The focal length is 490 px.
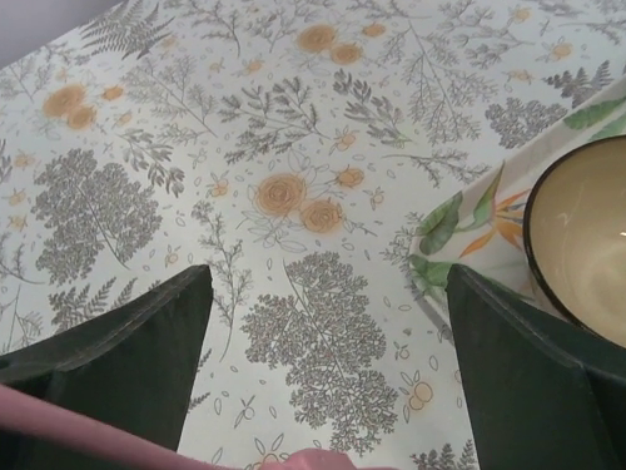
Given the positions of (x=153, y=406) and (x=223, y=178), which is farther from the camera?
(x=223, y=178)

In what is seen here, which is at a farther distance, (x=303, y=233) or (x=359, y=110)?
(x=359, y=110)

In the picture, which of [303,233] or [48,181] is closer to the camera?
[303,233]

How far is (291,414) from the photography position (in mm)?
297

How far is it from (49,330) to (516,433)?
1.171 ft

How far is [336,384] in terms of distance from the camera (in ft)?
0.982

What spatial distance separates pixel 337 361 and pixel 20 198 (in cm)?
32.7

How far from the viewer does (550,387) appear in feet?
0.260

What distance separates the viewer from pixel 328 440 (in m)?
0.285

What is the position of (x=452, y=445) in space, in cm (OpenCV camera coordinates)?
(7.6, 11.5, 26.9)

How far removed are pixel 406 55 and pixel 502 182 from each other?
0.164 m

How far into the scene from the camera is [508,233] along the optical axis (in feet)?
1.042

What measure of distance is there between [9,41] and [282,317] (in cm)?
49.2

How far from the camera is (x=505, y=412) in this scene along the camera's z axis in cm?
10.0

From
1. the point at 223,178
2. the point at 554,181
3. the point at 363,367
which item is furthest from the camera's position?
the point at 223,178

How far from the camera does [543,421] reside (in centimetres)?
8.2

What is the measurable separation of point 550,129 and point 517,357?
288 millimetres

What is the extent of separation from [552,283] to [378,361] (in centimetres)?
11.0

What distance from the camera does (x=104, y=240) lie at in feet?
1.304

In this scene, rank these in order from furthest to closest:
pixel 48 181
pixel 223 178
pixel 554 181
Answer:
pixel 48 181 > pixel 223 178 > pixel 554 181

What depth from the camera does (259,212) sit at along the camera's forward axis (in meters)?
0.377

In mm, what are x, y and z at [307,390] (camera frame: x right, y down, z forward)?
(-3, 94, 302)

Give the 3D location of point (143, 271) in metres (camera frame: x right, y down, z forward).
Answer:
(-0.126, 0.027, 0.373)
